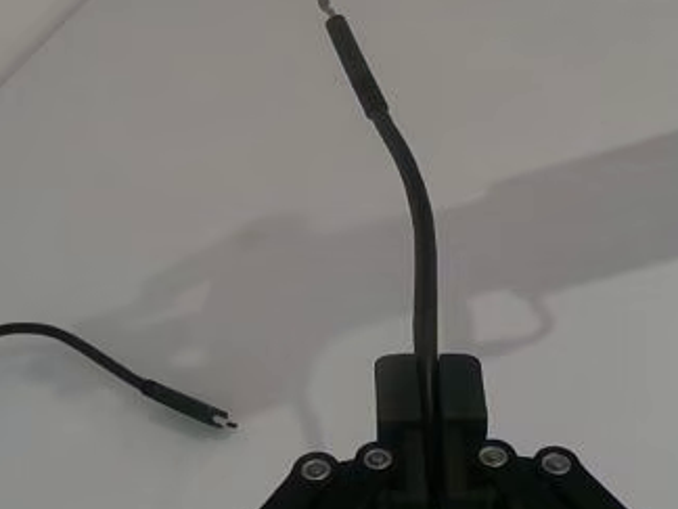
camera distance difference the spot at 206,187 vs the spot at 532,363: 15.3 centimetres
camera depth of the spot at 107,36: 63.3 centimetres
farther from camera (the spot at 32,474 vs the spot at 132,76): The spot at 132,76
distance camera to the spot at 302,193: 42.8 centimetres
